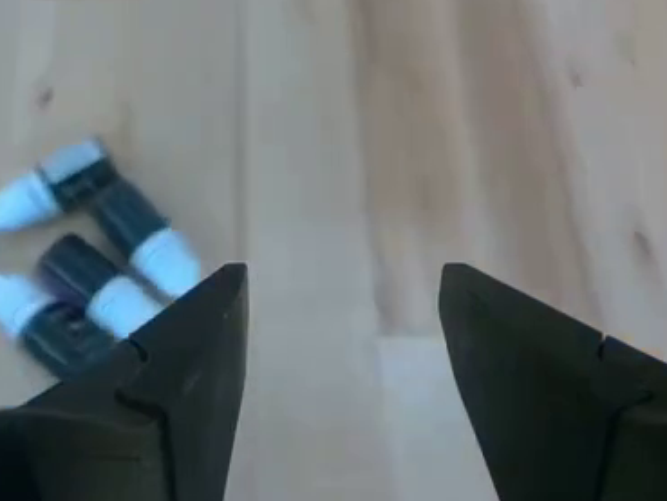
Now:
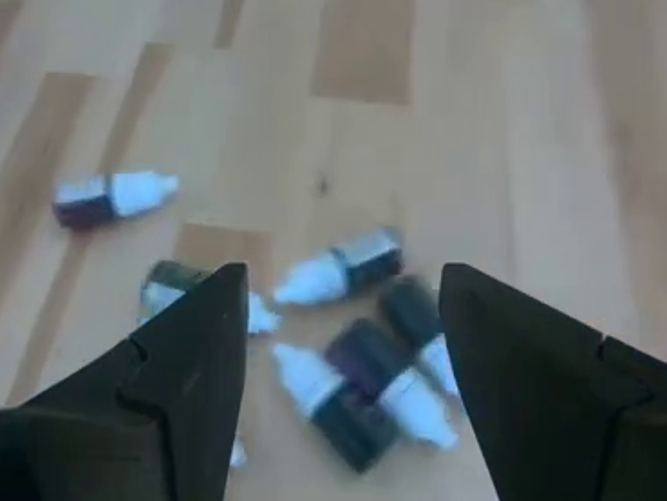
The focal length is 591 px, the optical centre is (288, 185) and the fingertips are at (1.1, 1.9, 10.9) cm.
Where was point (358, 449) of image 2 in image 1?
[67, 365]
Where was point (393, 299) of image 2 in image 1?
[105, 208]
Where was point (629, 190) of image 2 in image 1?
[368, 57]
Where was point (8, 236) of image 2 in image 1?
out of view
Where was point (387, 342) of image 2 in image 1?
[100, 254]
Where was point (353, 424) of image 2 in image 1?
[57, 341]
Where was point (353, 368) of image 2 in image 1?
[62, 286]
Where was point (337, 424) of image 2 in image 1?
[46, 345]
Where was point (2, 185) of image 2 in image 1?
out of view
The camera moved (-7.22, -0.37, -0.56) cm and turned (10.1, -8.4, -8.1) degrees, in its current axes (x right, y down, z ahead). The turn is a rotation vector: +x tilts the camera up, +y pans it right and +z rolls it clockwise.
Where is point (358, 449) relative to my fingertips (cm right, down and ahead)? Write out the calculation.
Match in image 1: (67, 365)
Lens distortion: small
With the camera's turn undone = (67, 365) rotated by (-10.1, 8.4, 8.1) degrees = (119, 446)
Shift in x = 119 − 358 = -239 px
Pixels from centre = 119 − 288 = -169 px
Depth = (focal length × move right − pixels from centre × move ahead) ÷ shift = (591 × (-7.22) − (-169) × (-0.56)) ÷ (-239) = (-4267.02 − 94.64) ÷ (-239) = -4361.66 ÷ (-239) = 18.2 cm
Right of the camera = (x − centre x) × depth ÷ focal length = (358 − 288) × 18.2 ÷ 591 = 2.2 cm
Down from the camera = (y − centre y) × depth ÷ focal length = (449 − 185) × 18.2 ÷ 591 = 8.1 cm
Offset = (right, down, depth) − fingertips = (2.2, 8.1, 18.2) − (1.1, 1.9, 10.9) = (1.1, 6.2, 7.3) cm
Between the fingers? no
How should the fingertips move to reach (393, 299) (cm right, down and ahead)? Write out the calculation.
Match in image 1: (105, 208)
Lens distortion: small
With the camera's turn undone = (105, 208) rotated by (-10.1, 8.4, 8.1) degrees = (185, 291)
Shift in x = 185 − 393 = -208 px
Pixels from centre = 185 − 288 = -103 px
Depth = (focal length × move right − pixels from centre × move ahead) ÷ shift = (591 × (-7.22) − (-103) × (-0.56)) ÷ (-208) = (-4267.02 − 57.68) ÷ (-208) = -4324.7 ÷ (-208) = 20.8 cm
Right of the camera = (x − centre x) × depth ÷ focal length = (393 − 288) × 20.8 ÷ 591 = 3.7 cm
Down from the camera = (y − centre y) × depth ÷ focal length = (299 − 185) × 20.8 ÷ 591 = 4.0 cm
Offset = (right, down, depth) − fingertips = (3.7, 4.0, 20.8) − (1.1, 1.9, 10.9) = (2.6, 2.1, 9.9) cm
Between the fingers? no
